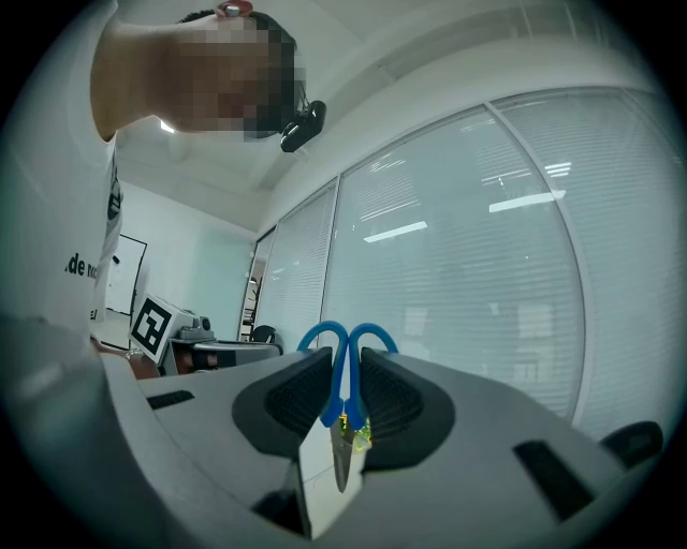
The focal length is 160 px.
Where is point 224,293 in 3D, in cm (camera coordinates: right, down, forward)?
(-169.4, 29.3, 198.2)

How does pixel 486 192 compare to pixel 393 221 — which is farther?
pixel 393 221

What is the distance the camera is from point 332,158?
126.3cm

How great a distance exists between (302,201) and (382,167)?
849mm

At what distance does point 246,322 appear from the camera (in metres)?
2.146

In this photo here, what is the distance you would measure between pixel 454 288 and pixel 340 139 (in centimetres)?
157.0

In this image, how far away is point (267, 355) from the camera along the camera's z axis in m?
0.174

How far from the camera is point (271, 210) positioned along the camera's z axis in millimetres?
2133

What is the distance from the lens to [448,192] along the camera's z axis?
543 mm

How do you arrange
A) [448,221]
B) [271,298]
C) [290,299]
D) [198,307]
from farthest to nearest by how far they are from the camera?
1. [198,307]
2. [271,298]
3. [290,299]
4. [448,221]

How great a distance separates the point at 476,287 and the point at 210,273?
2671 mm

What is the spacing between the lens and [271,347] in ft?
0.589

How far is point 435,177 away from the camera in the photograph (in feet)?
1.948

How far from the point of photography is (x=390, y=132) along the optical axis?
2.742 ft

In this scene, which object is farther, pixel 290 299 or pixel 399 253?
pixel 290 299

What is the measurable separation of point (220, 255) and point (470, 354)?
8.907 ft

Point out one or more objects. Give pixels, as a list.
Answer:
- scissors (347, 343)

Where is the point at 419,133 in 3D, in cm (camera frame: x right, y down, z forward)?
(40.5, -76.7, 69.1)
